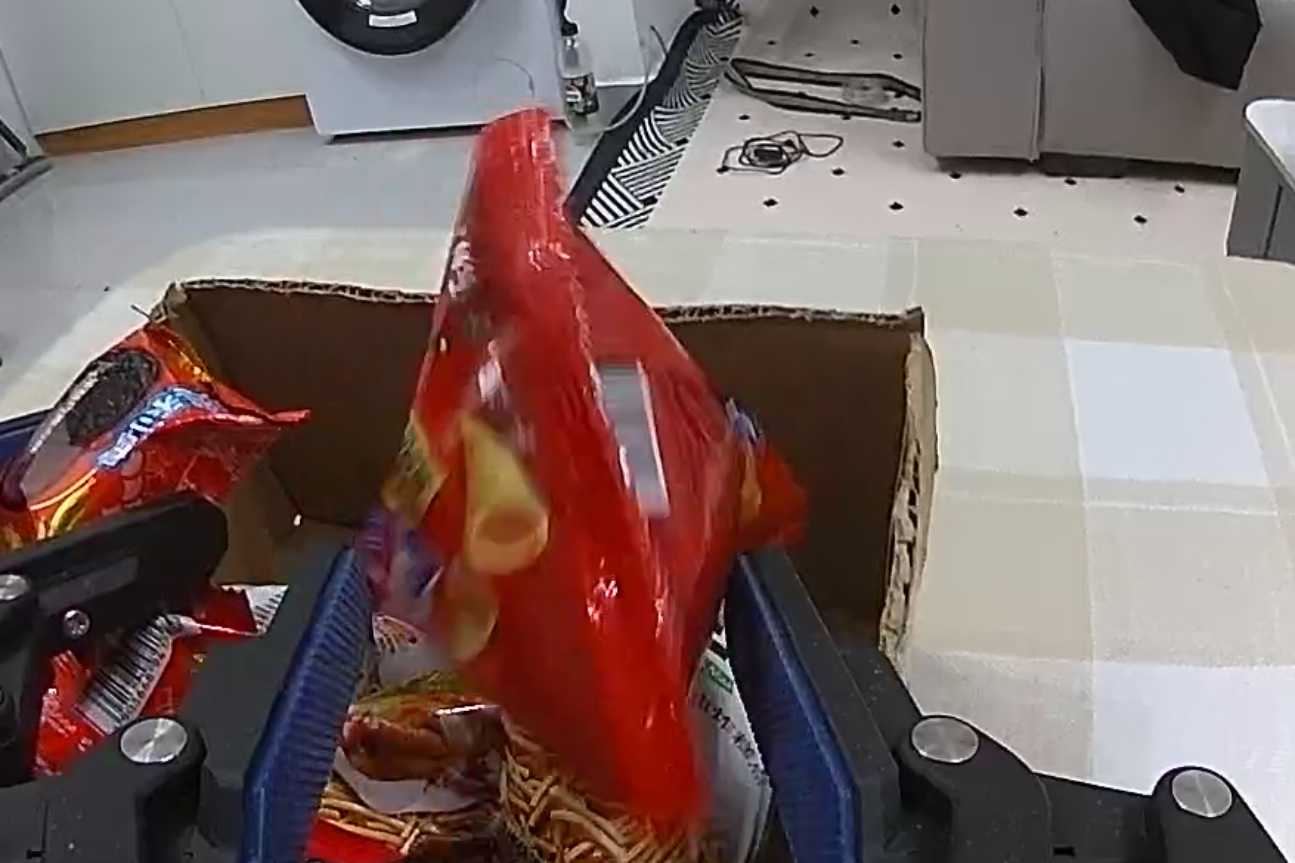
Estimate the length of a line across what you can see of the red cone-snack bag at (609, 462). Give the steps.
Physical span ≈ 4.0 cm
Edges: (432, 581), (713, 393)
Span in pixels = √((713 - 432)² + (581 - 393)²) = 338 px
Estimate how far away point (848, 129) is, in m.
1.521
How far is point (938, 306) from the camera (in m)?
0.346
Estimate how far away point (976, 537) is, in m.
0.250
